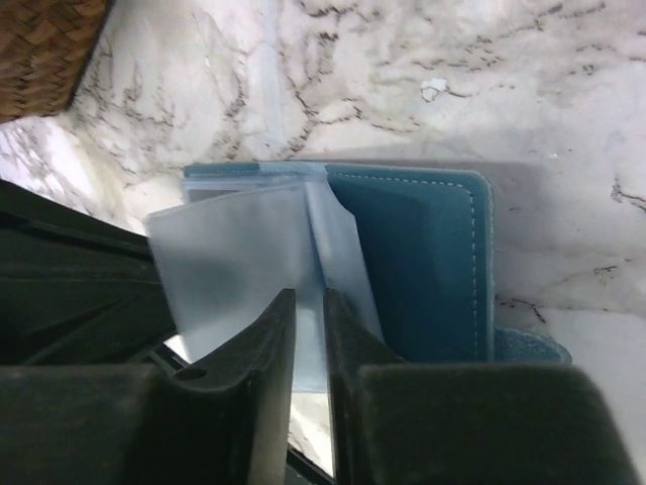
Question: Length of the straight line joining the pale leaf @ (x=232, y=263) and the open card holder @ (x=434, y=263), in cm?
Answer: roughly 7.7 cm

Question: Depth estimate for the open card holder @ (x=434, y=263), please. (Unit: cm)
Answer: 10.2 cm, roughly.

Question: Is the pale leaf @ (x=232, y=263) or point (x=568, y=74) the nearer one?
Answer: Point (x=568, y=74) is nearer the lens.

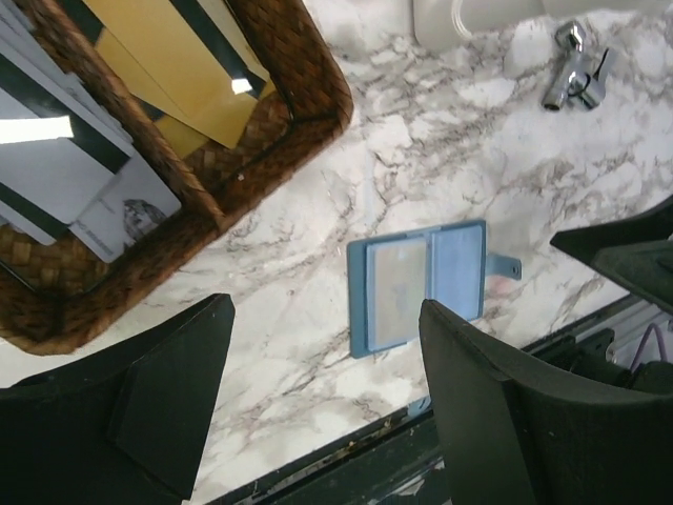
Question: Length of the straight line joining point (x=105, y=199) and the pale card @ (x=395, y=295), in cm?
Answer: roughly 23.0 cm

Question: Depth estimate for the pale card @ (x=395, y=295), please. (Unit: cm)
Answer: 35.6 cm, roughly.

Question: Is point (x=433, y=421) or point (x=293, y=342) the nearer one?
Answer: Point (x=293, y=342) is nearer the lens.

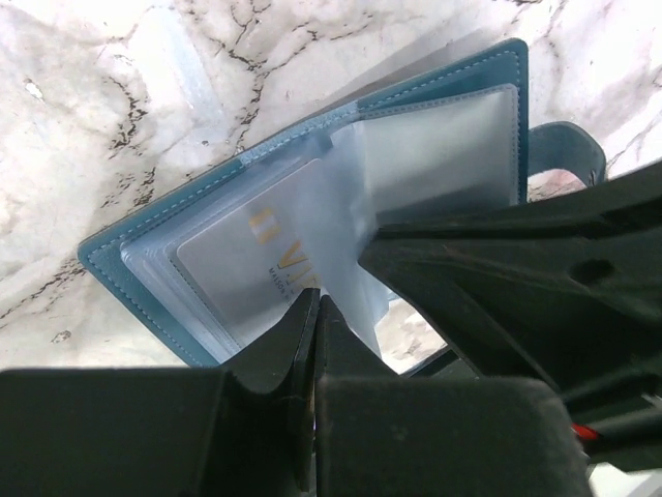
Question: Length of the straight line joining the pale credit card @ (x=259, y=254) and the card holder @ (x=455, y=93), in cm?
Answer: roughly 8.4 cm

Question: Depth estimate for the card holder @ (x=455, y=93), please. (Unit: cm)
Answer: 13.4 cm, roughly.

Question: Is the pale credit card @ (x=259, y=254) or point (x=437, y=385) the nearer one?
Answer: Point (x=437, y=385) is nearer the lens.

